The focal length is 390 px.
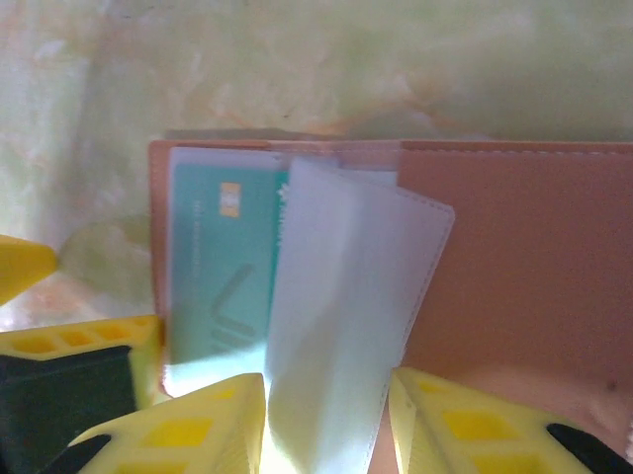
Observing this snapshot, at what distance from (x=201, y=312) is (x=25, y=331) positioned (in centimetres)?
5.2

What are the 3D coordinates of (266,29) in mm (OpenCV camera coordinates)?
(-17, -68, 124)

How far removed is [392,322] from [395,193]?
0.033 m

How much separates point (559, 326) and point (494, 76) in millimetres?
60

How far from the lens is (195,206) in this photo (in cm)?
13.6

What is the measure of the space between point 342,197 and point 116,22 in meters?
0.141

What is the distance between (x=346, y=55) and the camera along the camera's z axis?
110 millimetres

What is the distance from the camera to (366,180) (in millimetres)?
102

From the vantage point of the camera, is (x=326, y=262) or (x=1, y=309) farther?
(x=1, y=309)

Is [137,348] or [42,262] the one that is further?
[42,262]

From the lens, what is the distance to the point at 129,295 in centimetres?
17.5

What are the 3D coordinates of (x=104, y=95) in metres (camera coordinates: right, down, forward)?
(-0.098, -0.065, 0.174)

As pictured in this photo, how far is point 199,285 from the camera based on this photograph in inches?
5.48

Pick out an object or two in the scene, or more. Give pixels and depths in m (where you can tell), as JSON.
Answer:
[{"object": "teal card", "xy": [213, 281], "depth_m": 0.135}, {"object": "clear sleeve", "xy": [346, 326]}]

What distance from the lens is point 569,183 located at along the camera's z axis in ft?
0.270

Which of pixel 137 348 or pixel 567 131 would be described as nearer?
pixel 567 131

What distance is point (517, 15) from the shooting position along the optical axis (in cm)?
8.7

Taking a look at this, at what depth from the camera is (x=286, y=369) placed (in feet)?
0.380
